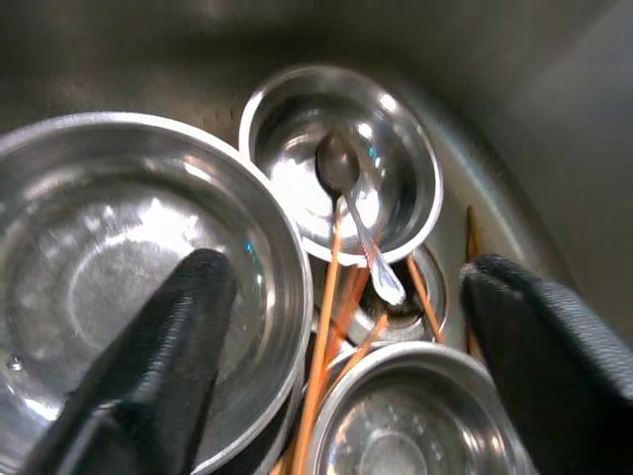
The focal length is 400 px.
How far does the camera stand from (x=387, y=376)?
0.757 ft

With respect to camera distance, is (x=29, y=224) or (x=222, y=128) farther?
(x=222, y=128)

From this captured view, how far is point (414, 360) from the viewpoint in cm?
23.0

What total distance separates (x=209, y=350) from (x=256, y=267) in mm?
130

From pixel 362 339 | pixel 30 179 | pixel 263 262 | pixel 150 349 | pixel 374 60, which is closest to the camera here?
pixel 150 349

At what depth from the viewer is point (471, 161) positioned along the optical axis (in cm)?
33.7

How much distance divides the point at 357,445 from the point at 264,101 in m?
0.22

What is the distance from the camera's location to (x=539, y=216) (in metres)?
0.33

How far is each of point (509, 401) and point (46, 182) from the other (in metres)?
0.18

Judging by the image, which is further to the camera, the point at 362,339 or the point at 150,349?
the point at 362,339

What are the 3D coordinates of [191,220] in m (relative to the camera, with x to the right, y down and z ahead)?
(-0.063, -0.006, 0.202)

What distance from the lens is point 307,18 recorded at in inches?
10.81

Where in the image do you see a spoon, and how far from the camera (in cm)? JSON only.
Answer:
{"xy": [337, 164], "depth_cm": 29.2}

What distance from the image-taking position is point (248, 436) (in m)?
0.17

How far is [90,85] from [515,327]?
260 millimetres

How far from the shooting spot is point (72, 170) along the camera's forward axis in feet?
0.57

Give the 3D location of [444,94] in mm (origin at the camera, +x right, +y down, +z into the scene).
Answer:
(106, -114, 327)

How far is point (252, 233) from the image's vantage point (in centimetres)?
20.5
